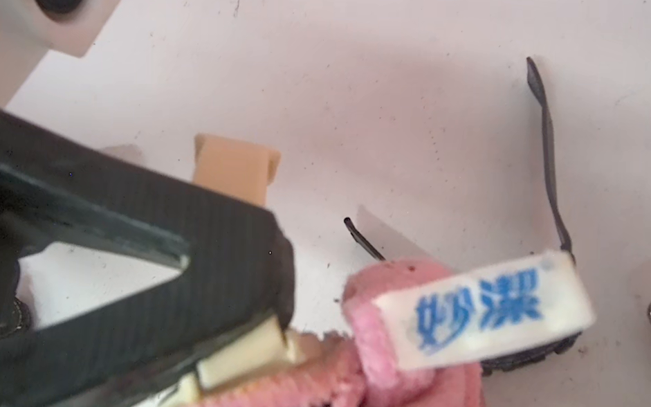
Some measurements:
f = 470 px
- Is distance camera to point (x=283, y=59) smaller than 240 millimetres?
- No
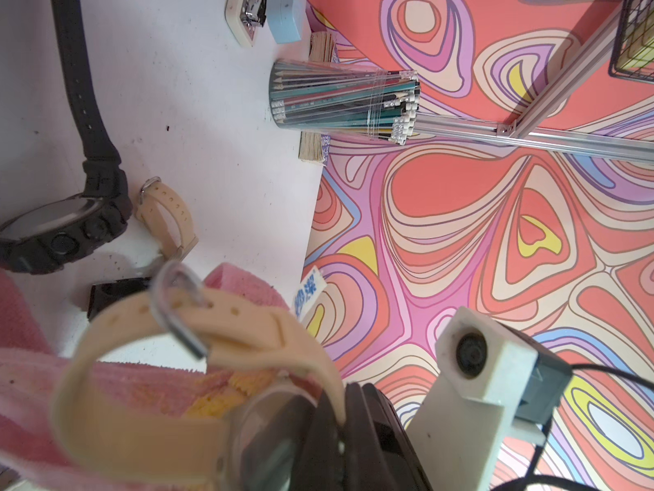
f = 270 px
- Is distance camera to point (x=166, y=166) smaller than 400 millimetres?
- Yes
